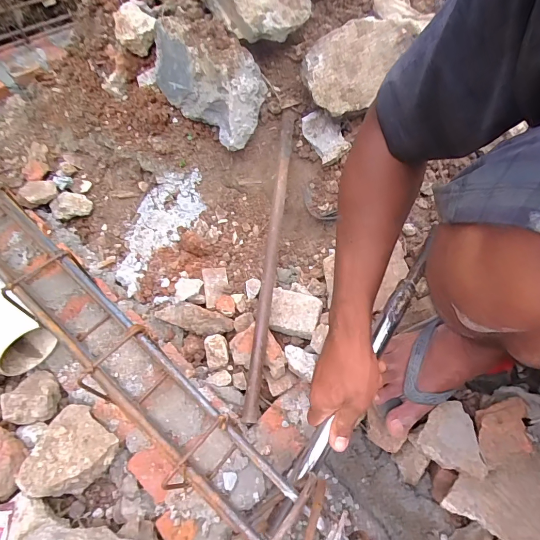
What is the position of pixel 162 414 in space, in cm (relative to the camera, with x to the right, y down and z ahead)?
(-16.3, 21.8, 56.0)

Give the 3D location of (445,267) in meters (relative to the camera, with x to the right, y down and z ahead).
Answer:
(0.116, -0.002, 0.243)

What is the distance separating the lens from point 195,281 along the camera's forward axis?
2.196 ft

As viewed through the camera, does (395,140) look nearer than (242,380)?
Yes

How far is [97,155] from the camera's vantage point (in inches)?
31.05

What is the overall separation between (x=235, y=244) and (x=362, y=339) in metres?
0.391

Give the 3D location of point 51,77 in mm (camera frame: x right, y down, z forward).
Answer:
(-480, -424, 814)

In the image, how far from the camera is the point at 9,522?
440mm

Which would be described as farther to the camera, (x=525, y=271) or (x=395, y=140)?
(x=395, y=140)

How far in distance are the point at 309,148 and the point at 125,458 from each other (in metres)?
0.597

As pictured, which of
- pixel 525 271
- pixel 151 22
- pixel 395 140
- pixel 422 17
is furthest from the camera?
pixel 151 22

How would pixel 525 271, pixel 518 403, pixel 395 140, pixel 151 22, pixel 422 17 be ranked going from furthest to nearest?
pixel 151 22 > pixel 422 17 > pixel 518 403 > pixel 395 140 > pixel 525 271

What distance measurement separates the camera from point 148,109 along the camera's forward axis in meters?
0.717

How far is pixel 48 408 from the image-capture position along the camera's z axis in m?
0.531

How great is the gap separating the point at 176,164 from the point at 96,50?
292mm

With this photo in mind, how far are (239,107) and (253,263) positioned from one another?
11.07 inches

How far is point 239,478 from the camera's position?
1.712 feet

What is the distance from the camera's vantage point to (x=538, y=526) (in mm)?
452

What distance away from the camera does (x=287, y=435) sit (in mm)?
560

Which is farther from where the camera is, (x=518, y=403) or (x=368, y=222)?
(x=518, y=403)

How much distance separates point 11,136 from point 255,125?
579 millimetres

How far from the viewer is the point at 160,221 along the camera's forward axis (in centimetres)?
75.7

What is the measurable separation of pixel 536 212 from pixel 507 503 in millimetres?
476
